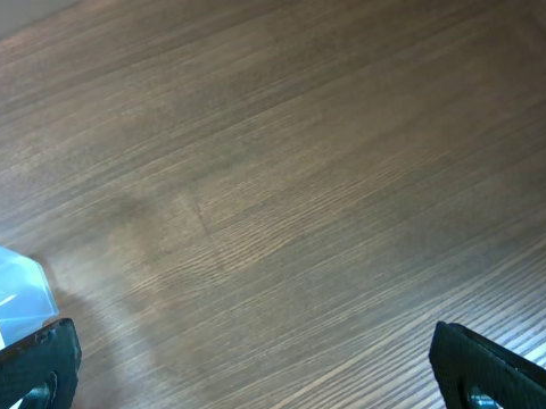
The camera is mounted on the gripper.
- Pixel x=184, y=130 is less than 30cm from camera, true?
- No
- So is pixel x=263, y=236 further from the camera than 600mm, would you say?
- No
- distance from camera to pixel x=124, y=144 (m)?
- Approx. 0.394m
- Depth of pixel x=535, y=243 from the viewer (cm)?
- Approx. 36.6cm
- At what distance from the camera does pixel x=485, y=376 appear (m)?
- Approx. 0.076m
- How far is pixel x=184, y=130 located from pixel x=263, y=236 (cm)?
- Approx. 14.6cm
